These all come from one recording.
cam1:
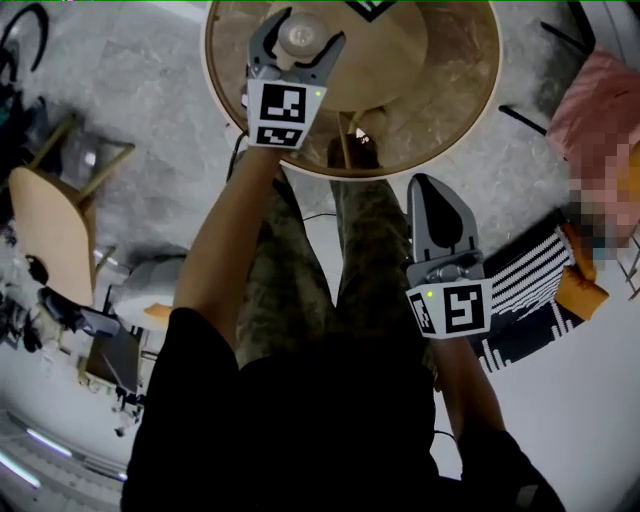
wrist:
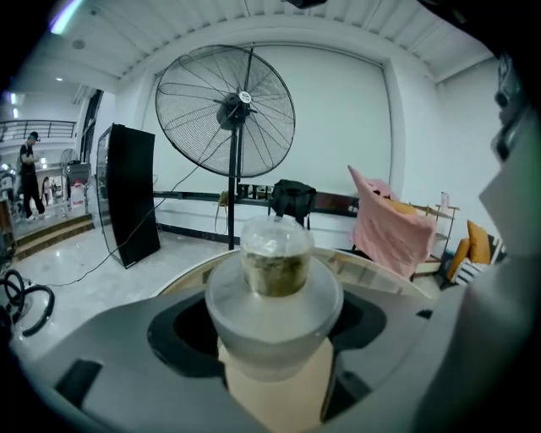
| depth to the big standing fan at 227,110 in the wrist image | 53 centimetres |
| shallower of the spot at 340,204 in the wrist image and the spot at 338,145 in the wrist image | the spot at 338,145 in the wrist image |
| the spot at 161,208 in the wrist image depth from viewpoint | 137 centimetres |
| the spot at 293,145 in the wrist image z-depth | 124 centimetres |
